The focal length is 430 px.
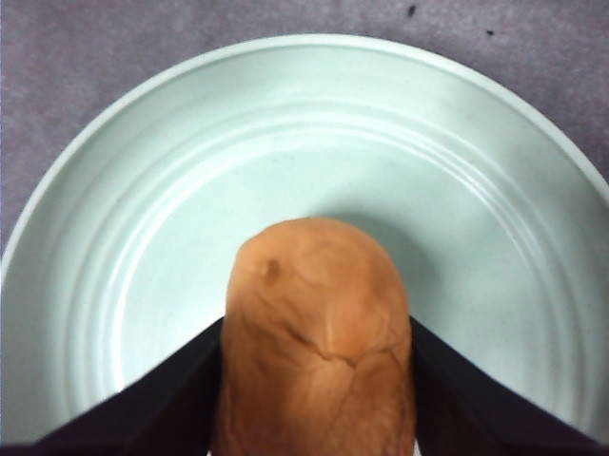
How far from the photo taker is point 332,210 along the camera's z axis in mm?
143

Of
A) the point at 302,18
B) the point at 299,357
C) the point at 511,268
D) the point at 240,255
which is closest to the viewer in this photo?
the point at 299,357

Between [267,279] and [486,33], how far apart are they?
0.116 metres

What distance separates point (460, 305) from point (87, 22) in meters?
0.175

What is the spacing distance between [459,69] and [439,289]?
0.218 feet

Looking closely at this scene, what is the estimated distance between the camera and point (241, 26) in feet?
0.528

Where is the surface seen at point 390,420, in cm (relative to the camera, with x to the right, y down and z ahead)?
(1.6, 4.1, 9.0)

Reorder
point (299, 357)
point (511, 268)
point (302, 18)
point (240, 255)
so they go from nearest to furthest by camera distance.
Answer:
1. point (299, 357)
2. point (240, 255)
3. point (511, 268)
4. point (302, 18)

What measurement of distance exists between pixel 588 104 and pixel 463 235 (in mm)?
61

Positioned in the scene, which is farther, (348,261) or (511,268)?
(511,268)

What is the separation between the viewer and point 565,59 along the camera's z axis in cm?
14.4

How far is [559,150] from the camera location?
0.398 feet

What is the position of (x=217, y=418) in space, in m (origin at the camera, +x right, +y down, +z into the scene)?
(-0.021, 0.043, 0.096)

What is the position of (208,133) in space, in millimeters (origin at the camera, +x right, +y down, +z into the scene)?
(-35, -31, 144)

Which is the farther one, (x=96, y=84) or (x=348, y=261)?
(x=96, y=84)

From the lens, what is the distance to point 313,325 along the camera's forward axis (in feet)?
0.303

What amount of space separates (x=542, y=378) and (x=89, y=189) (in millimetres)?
154

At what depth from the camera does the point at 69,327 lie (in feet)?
0.484

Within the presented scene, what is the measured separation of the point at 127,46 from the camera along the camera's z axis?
166mm

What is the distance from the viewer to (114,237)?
0.148 m

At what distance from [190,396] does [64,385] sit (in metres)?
0.087

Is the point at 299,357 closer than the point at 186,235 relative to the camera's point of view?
Yes

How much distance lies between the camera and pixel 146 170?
145mm
